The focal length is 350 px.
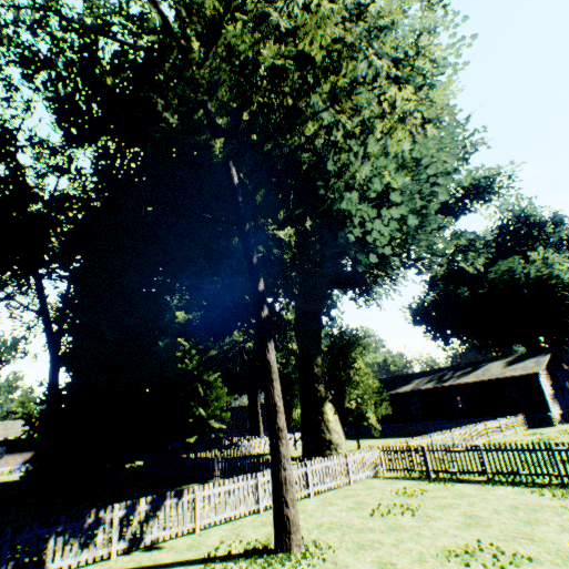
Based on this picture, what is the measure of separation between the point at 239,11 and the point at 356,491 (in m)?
17.1

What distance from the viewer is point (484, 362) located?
3900 centimetres

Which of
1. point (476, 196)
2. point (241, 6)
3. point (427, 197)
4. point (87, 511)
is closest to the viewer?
point (241, 6)

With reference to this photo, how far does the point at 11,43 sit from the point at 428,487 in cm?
2209

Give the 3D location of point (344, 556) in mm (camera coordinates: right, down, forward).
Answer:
(1381, 6250, 8339)

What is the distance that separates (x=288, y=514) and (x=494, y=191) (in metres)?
36.5

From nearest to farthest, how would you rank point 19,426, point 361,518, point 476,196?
point 361,518 < point 476,196 < point 19,426

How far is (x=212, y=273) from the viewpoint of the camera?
2067 centimetres

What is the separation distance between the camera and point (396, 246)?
2249 centimetres

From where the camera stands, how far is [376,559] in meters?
7.96

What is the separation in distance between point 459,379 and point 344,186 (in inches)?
1169

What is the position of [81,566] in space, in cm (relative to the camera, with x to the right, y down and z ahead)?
(-542, 751, 967)

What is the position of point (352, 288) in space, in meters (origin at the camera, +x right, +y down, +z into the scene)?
(7.67, 0.45, 40.25)

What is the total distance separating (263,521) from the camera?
1188cm

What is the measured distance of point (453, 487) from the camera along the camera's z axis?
13569 mm

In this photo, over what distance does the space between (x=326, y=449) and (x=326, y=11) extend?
22.8 metres

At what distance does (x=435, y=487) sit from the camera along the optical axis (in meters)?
13.9

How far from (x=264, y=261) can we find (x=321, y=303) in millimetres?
12255

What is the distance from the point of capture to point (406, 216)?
21602mm

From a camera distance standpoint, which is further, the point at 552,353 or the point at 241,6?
the point at 552,353

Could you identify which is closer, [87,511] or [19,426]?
[87,511]

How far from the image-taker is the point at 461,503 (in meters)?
11.5
